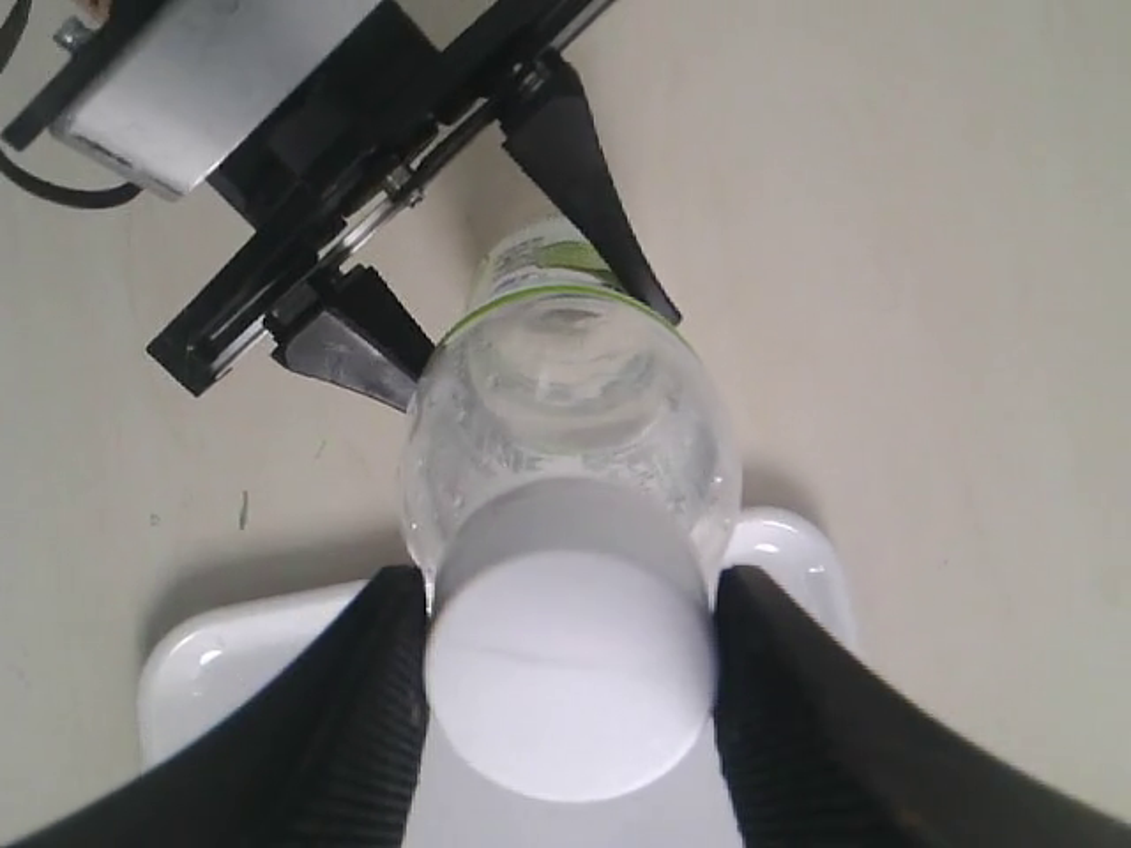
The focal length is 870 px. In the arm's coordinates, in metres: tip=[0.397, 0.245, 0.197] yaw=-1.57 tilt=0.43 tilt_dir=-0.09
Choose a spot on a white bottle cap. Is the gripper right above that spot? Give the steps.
White bottle cap: at (578, 578)
Going straight down, the gripper lands at: (531, 519)
Gap right in the image ≈ -0.001 m
Gap up in the image ≈ 0.011 m, ignoring height (the point only appears below the landing spot because of the viewpoint)
Image right, in the arm's axes = (cos(yaw), sin(yaw)) = (cos(-1.57), sin(-1.57)) = (0.001, -1.000)
Image up, in the arm's axes = (-sin(yaw), cos(yaw)) = (1.000, 0.001)
Move = gap right · image right + gap up · image up = -0.001 · (0.001, -1.000) + 0.011 · (1.000, 0.001) = (0.011, 0.001) m
Target = tip + move = (0.397, 0.245) + (0.011, 0.001) = (0.408, 0.246) m
Length of the move = √(0.011² + 0.001²) = 0.011 m
Lined up (within 0.02 m)? 0.011 < 0.02, so yes
